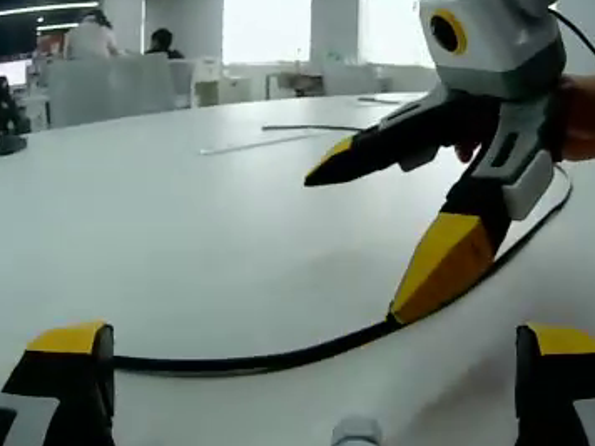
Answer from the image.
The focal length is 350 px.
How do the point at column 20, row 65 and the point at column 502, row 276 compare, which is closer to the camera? the point at column 502, row 276
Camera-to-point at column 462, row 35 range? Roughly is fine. 157 millimeters
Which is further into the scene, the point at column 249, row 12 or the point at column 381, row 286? the point at column 249, row 12
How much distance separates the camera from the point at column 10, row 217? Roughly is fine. 313 millimeters
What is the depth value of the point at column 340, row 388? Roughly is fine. 167 millimeters
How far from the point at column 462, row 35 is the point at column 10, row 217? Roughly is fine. 464 millimeters
